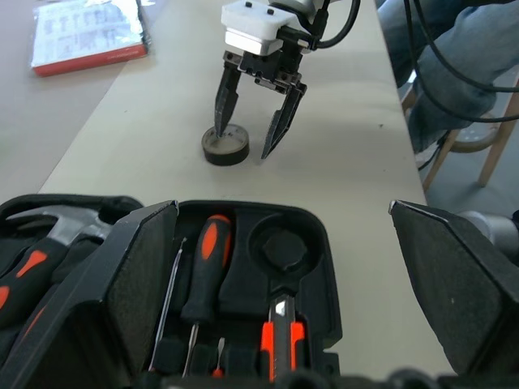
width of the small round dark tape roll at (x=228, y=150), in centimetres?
Approximately 4.4 centimetres

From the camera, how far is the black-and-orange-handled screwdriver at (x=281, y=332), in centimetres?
Approximately 19.7 centimetres

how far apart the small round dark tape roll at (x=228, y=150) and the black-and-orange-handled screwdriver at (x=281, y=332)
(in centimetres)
Approximately 17.0 centimetres

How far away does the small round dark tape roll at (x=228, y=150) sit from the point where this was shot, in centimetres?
Approximately 30.0 centimetres

